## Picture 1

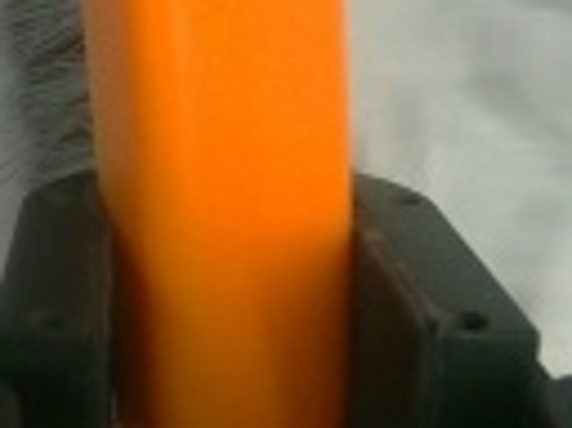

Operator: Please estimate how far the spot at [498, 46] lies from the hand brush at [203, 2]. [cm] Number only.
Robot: 10.0
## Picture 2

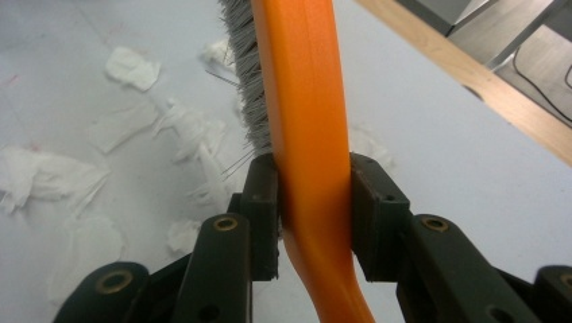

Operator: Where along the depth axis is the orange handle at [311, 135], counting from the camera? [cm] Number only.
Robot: 8.5
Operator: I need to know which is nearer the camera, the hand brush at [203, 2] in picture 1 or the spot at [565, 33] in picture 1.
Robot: hand brush at [203, 2] in picture 1
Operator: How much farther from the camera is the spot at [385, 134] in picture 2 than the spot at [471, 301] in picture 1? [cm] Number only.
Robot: 20.2
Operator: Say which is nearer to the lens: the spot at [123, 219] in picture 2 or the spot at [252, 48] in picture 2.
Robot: spot at [252, 48] in picture 2
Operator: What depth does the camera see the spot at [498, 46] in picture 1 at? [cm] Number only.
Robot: 17.4
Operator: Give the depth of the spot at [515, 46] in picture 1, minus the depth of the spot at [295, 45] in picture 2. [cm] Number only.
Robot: 9.3
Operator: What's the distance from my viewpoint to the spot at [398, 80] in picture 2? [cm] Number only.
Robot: 32.7
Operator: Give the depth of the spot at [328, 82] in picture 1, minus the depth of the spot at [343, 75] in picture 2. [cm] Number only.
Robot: -22.7
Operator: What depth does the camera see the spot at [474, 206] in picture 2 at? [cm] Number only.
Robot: 26.0
